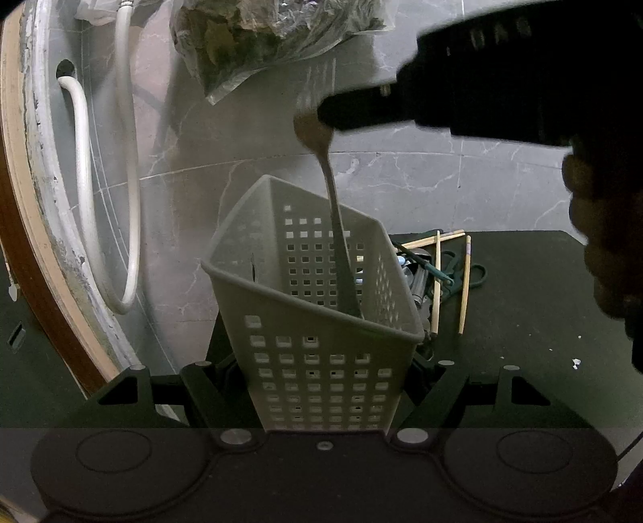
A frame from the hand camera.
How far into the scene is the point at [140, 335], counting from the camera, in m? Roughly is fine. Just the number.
0.52
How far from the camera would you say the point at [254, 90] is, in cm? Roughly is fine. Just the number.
35
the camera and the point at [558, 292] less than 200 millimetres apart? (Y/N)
N
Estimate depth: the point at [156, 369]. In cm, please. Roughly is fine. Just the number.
57
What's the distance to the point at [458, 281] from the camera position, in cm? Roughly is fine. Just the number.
36
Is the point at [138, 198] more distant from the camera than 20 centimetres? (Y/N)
Y
